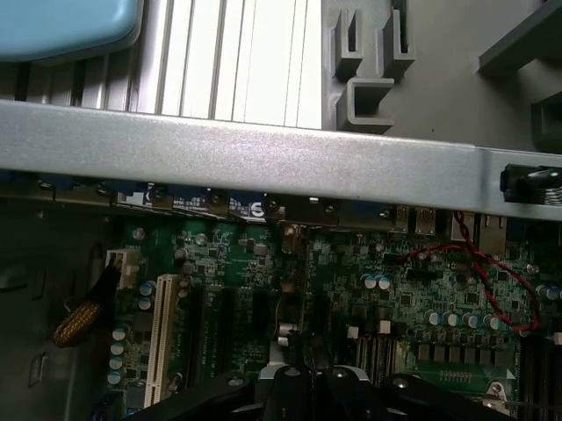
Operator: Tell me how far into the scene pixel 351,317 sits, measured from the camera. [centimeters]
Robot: ~23.0 centimeters
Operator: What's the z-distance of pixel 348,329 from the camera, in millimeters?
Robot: ~214 millimeters
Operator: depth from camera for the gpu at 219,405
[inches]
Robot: ~3.6 inches
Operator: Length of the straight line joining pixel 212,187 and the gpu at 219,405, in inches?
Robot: ~2.3 inches
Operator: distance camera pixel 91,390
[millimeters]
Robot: ~215 millimeters
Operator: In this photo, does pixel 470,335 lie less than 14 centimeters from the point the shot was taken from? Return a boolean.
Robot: false
